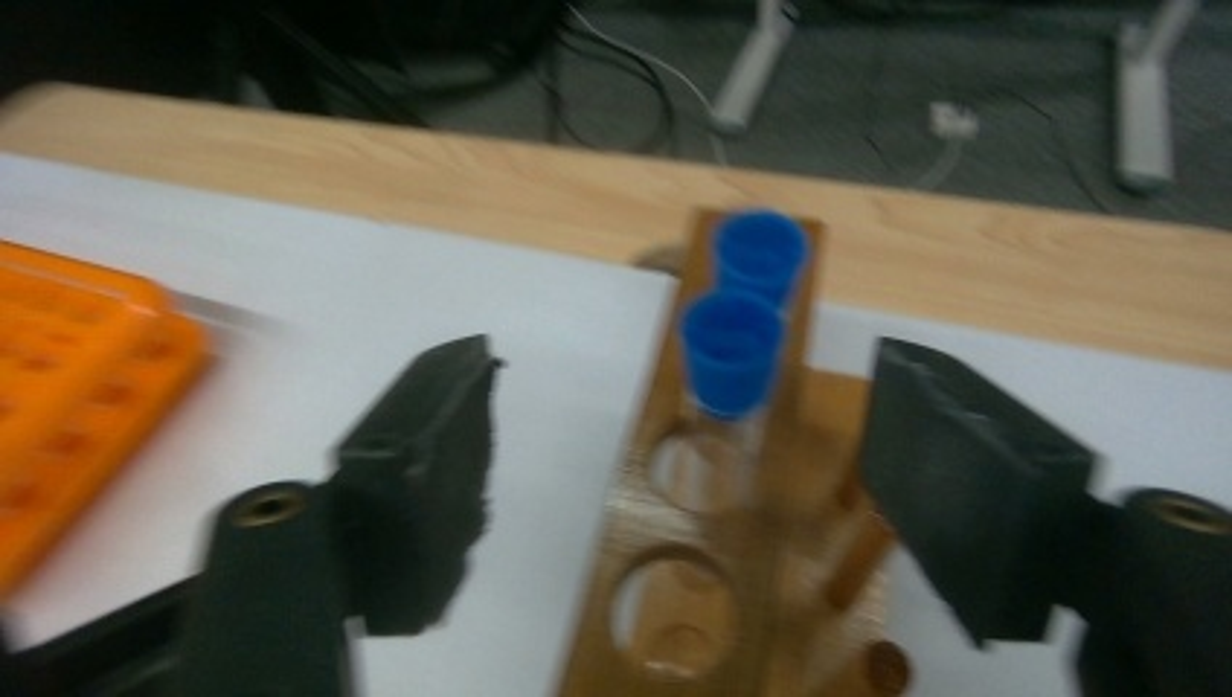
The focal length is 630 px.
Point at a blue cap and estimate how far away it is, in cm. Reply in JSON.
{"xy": [730, 326], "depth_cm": 10.1}
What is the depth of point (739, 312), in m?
0.101
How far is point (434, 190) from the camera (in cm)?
36.3
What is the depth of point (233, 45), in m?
1.295
